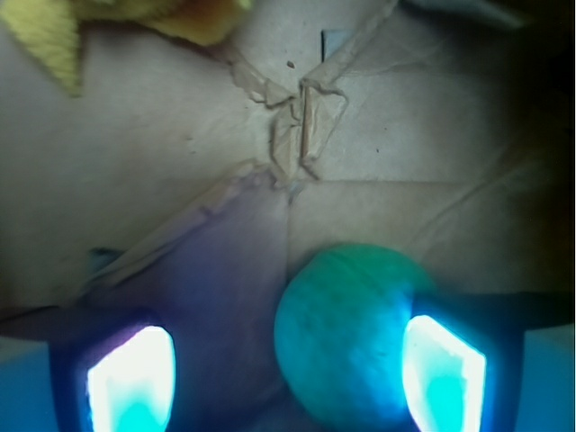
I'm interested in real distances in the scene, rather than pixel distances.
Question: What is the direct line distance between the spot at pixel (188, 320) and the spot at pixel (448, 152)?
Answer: Approx. 8.2 centimetres.

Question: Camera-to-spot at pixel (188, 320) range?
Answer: Approx. 7.7 centimetres.

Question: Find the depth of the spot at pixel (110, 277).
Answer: Approx. 7.3 centimetres.

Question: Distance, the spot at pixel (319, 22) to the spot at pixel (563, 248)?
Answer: Approx. 9.5 centimetres.

